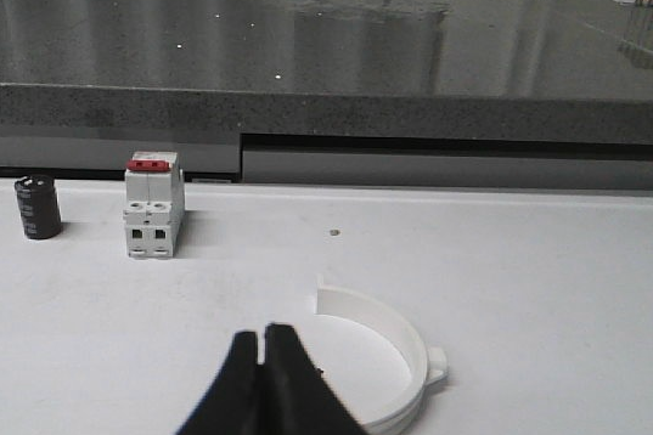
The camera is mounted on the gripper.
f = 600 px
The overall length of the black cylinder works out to 5.3cm.
